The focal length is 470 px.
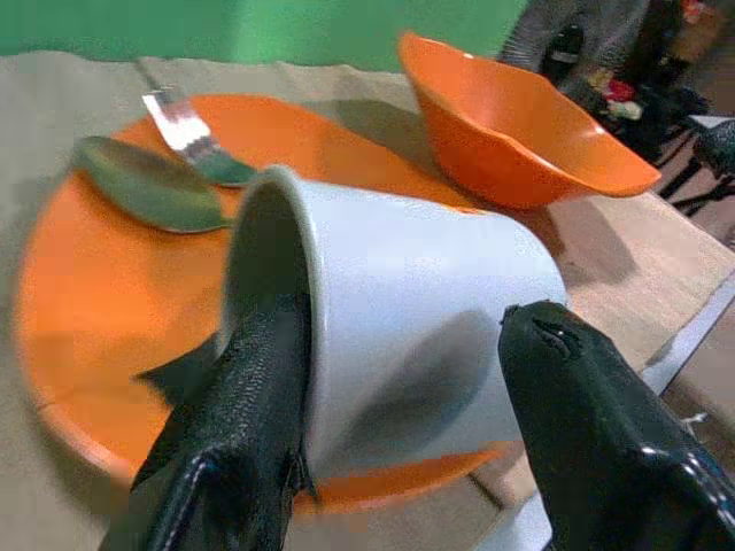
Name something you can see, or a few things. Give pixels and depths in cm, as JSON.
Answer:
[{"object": "mug", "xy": [436, 288], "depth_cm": 10.2}]

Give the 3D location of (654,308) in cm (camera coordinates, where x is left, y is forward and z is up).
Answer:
(-19.2, 31.5, -2.0)

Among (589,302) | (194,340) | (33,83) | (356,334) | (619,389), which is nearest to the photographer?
(619,389)

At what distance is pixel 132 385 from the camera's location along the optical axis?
0.142 meters

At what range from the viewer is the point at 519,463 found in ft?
0.616

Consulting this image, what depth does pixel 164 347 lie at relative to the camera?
0.158 meters

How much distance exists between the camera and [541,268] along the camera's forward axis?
4.98 inches

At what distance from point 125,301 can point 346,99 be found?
0.839 ft

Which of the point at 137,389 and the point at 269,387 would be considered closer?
the point at 269,387

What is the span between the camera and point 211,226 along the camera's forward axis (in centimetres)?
20.1

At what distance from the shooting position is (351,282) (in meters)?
0.091

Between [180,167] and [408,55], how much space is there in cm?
17.5

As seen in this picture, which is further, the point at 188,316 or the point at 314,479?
the point at 188,316

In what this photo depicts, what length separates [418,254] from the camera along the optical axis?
0.341 ft

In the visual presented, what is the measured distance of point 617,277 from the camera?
326 mm

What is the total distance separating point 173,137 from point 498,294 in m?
0.182

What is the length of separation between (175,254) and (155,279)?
0.052ft

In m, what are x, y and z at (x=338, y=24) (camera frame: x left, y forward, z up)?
(0.026, 0.372, 0.204)
